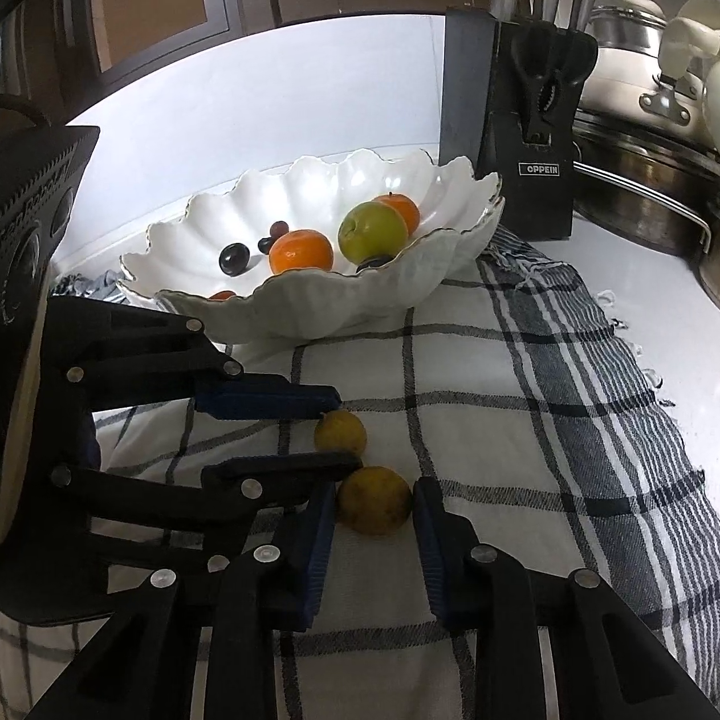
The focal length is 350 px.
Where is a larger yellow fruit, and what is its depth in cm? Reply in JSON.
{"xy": [374, 500], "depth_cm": 11.6}
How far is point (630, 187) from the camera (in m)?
0.22
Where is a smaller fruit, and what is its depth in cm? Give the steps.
Pixel: (341, 432)
Edges: (314, 428), (366, 435)
Apparent size = √((366 - 314)² + (435 - 428)²) = 52 px
Physical size ≈ 2.2 cm
Depth = focal length × physical size / apparent size = 350 × 2.2 / 52 = 14.8 cm
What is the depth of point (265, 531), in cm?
13.2
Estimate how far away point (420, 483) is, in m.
0.12
